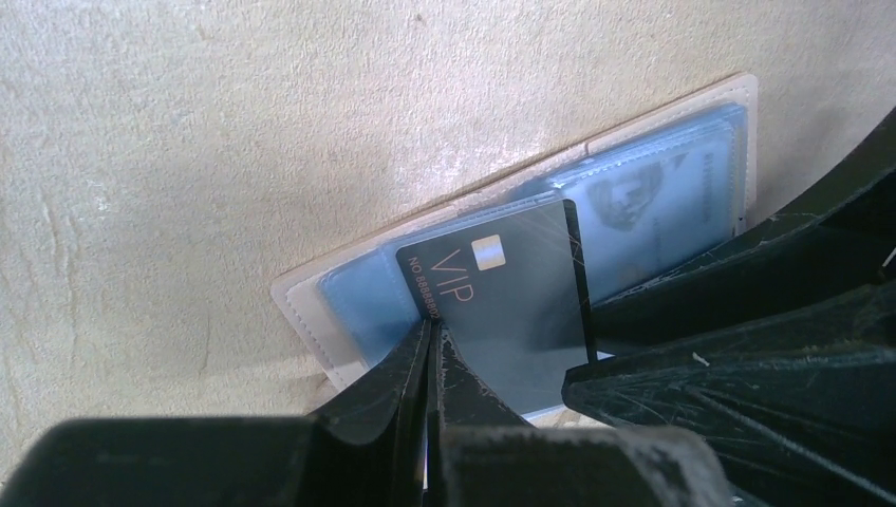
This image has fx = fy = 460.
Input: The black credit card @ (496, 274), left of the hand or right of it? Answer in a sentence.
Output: From the hand's current position, the black credit card @ (496, 274) is to the right.
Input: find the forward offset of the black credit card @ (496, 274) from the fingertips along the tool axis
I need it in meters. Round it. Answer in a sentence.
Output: The gripper's remaining advance to be level with the black credit card @ (496, 274) is 0.01 meters.
